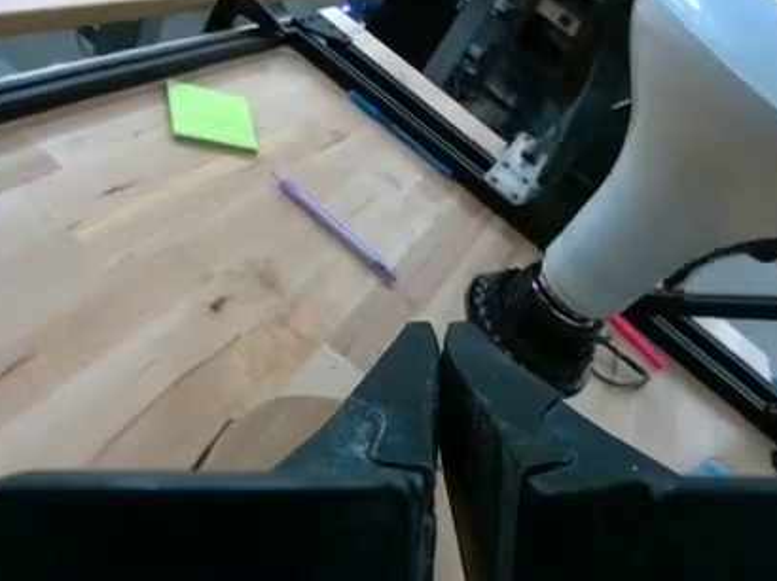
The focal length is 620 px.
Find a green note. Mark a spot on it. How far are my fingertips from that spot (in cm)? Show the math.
Where the fingertips would meet: at (442, 353), depth: about 11.0 cm
Green note: at (211, 114), depth: about 55.0 cm
Ahead = object depth - fingertip depth = 55.0 - 11.0 = 44.0 cm
Right of the fingertips: about -16.6 cm
Down from the fingertips: about -13.7 cm
Distance = sqrt(ahead^2 + right^2 + down^2) = sqrt(44.0^2 + (-16.6)^2 + (-13.7)^2) = 49.0 cm
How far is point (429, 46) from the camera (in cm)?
224.8
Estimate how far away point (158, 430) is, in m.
0.340
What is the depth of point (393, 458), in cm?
6.1
